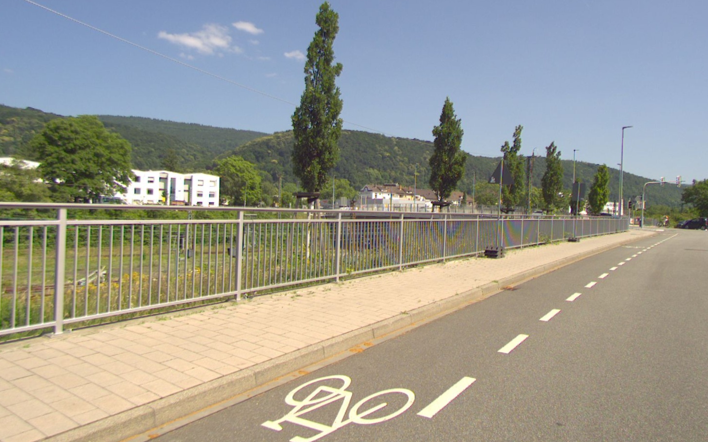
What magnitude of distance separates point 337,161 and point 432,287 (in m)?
3.81

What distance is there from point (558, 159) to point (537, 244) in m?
10.3

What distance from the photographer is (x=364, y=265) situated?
32.0 ft

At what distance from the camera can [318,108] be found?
1076cm

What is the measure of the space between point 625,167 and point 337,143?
4081 centimetres

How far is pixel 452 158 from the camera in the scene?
1694cm

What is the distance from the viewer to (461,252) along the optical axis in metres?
14.1

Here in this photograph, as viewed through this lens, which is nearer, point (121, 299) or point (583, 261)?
point (121, 299)

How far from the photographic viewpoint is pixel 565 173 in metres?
28.1

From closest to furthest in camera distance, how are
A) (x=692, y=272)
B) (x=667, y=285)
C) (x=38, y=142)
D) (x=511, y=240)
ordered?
(x=667, y=285) < (x=692, y=272) < (x=511, y=240) < (x=38, y=142)

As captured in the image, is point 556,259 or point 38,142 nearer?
point 556,259

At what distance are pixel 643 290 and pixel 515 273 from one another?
2.60 meters

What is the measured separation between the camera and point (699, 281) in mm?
11202

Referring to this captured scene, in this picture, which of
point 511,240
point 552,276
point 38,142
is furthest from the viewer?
point 38,142

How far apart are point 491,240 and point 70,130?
8016 centimetres

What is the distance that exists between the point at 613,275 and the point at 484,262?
10.2 feet

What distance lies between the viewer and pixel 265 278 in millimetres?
8726

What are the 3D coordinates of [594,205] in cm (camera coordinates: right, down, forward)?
(1963, -126, 4003)

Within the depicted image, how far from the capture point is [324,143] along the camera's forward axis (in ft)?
35.6

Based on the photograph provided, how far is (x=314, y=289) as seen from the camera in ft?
26.0

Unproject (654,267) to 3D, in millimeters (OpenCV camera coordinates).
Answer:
(8714, 1289, 14249)

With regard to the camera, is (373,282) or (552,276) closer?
(373,282)

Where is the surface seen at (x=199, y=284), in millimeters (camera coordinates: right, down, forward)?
(-2500, 998, 7819)
